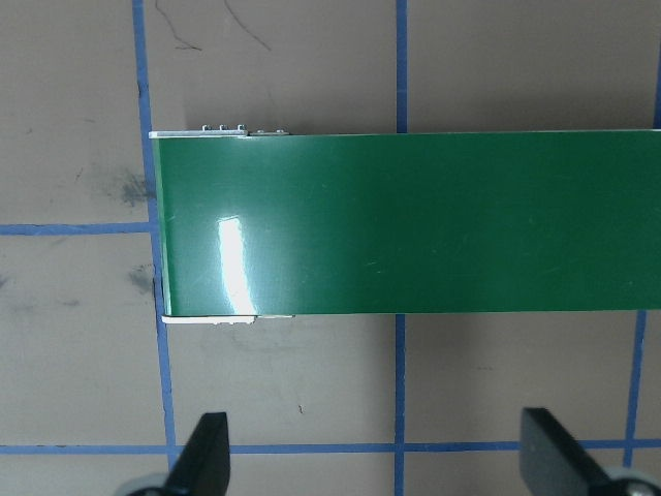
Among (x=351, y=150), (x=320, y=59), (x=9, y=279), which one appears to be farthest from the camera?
(x=9, y=279)

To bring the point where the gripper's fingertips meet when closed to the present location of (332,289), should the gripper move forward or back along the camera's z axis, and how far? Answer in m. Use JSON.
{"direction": "forward", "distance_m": 0.248}

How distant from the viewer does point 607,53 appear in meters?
0.441

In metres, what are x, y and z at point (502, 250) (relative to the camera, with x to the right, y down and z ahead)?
(0.141, 0.003, 0.402)

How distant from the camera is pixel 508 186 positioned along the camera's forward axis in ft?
1.297

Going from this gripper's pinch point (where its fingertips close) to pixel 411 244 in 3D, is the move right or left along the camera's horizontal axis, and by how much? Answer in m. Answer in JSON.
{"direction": "right", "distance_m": 0.053}

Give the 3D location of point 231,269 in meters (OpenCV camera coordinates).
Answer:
(-0.088, 0.019, 0.407)

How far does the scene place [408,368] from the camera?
490 millimetres

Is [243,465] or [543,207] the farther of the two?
[243,465]

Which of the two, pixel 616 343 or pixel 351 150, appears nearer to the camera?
pixel 351 150

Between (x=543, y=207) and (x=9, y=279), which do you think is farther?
(x=9, y=279)

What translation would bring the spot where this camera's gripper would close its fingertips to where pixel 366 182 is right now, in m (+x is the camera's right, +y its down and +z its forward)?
(0.014, -0.112, 0.236)

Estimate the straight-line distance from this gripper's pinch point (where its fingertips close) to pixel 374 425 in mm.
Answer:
365

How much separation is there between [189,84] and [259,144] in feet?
0.385

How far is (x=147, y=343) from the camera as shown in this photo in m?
0.489

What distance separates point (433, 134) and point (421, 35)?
115mm

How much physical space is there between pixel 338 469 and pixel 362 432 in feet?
0.163

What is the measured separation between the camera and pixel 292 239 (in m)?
0.404

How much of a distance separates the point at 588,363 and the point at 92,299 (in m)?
0.508

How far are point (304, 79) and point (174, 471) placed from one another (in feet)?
1.295

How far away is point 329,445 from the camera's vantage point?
50.5cm

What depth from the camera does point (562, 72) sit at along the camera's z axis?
17.47 inches

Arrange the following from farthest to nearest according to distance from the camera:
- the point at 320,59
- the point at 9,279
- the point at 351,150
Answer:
1. the point at 9,279
2. the point at 320,59
3. the point at 351,150

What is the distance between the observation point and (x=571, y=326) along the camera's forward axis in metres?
0.481

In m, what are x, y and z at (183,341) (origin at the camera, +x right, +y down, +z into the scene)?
(-0.155, 0.096, 0.488)

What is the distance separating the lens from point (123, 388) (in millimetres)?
497

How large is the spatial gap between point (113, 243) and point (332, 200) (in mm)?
232
